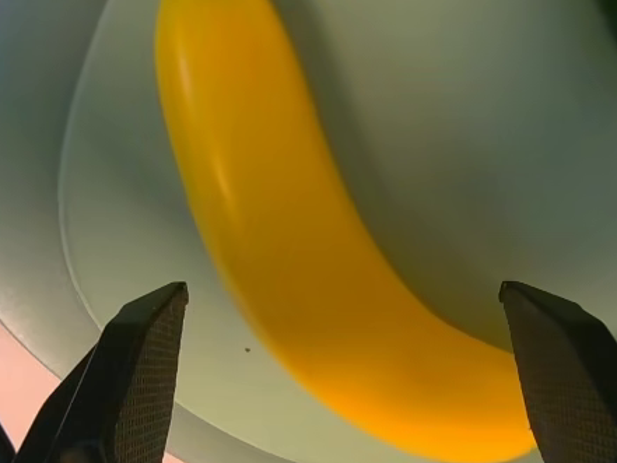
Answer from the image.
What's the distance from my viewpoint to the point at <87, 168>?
That's 0.151 metres.

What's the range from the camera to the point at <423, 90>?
About 0.148 metres from the camera.

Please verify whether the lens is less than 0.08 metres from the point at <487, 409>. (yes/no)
No

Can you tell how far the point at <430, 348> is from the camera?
Roughly 0.157 metres.

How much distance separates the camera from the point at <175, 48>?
0.130 metres, roughly.

